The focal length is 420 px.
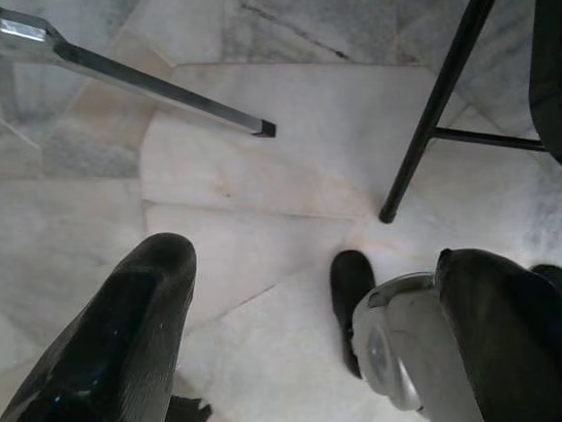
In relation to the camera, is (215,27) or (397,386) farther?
(215,27)

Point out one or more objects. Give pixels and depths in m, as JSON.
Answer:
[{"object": "rack", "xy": [133, 72], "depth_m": 0.449}, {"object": "marble floor", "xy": [255, 174], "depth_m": 0.681}, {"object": "thin black chair leg", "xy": [430, 123], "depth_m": 0.487}]

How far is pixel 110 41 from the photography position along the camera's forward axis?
706mm

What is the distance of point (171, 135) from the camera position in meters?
0.694

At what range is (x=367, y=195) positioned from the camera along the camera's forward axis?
2.187 ft

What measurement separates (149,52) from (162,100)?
0.259 meters

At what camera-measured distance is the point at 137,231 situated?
688mm

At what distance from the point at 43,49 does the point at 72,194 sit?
1.248 feet

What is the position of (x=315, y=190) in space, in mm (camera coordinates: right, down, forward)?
(55, -33, 673)

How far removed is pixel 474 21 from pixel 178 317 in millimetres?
390

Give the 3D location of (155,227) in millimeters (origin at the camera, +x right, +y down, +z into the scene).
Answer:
(-207, 27, 686)

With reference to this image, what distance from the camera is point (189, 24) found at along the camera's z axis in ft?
2.293

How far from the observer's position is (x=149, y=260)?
80 millimetres

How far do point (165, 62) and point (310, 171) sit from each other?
1.002 feet

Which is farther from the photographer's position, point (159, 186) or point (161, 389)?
point (159, 186)

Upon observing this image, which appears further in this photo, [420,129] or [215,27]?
[215,27]

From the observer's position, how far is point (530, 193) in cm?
65.4

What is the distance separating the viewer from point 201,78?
69.4 centimetres
